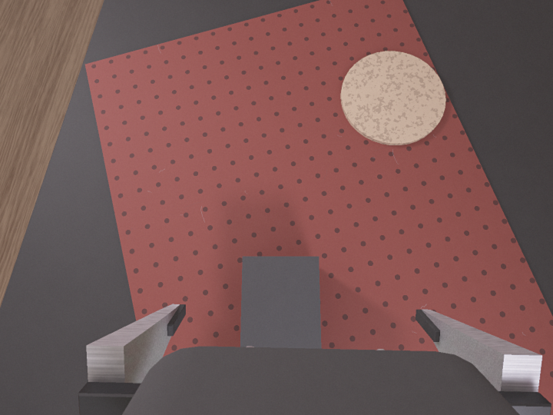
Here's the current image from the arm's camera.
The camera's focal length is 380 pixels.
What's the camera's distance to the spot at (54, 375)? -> 292 millimetres
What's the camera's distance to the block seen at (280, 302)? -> 253 millimetres
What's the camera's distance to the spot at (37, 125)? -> 1185 millimetres
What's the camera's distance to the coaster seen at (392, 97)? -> 338 millimetres
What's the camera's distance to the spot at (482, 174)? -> 322 millimetres
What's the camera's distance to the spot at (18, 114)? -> 1197 millimetres
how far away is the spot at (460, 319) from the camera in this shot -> 293 millimetres
